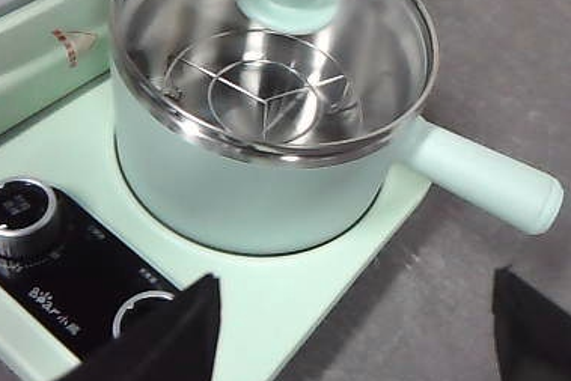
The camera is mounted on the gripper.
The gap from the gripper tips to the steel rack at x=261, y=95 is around 265 millimetres.
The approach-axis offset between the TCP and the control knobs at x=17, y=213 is 169 millimetres.
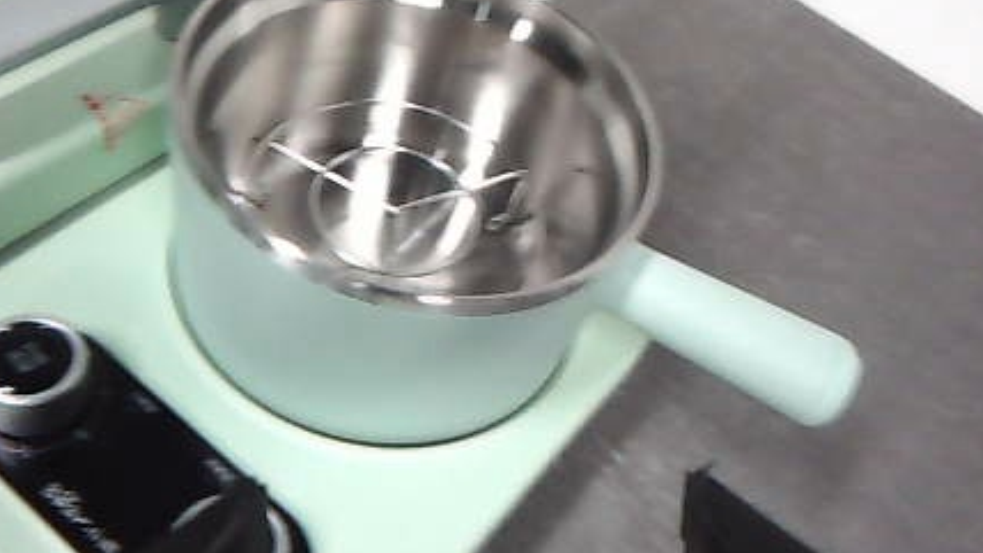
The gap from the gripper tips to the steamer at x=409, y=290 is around 162 millimetres.
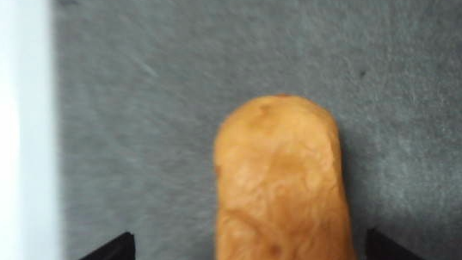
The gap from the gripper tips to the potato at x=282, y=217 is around 13 millimetres.
